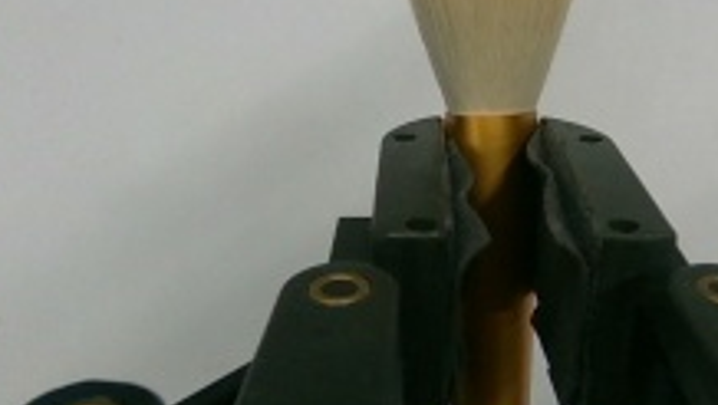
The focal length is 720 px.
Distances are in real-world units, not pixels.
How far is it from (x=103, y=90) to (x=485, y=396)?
162 mm

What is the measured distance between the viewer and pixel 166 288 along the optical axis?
197mm

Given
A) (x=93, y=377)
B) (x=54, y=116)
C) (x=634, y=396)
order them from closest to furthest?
1. (x=634, y=396)
2. (x=93, y=377)
3. (x=54, y=116)

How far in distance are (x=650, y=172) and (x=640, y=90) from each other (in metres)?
0.024

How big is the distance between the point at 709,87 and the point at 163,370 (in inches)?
6.54

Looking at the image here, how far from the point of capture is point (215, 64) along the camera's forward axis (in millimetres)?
215

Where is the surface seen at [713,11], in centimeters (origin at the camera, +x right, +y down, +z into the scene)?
(10.2, -5.5, 19.6)

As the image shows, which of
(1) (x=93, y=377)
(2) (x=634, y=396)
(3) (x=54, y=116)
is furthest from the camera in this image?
(3) (x=54, y=116)

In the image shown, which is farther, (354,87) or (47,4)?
(47,4)

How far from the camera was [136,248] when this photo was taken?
0.202m

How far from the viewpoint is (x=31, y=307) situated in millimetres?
201

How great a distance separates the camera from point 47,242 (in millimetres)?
206

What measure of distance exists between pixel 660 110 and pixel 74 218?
165 millimetres

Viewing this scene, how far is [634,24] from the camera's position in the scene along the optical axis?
19.9cm

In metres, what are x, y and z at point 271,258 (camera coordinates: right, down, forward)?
(-0.023, 0.015, 0.195)

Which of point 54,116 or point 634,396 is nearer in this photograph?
point 634,396

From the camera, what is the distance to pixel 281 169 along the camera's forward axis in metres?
0.202

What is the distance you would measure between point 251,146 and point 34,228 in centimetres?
6.3

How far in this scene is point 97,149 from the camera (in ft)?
0.696

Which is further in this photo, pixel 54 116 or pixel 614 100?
pixel 54 116

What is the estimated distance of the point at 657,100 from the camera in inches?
7.53

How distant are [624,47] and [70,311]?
16.8cm

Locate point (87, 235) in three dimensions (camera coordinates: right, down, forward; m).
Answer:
(-0.073, 0.009, 0.205)
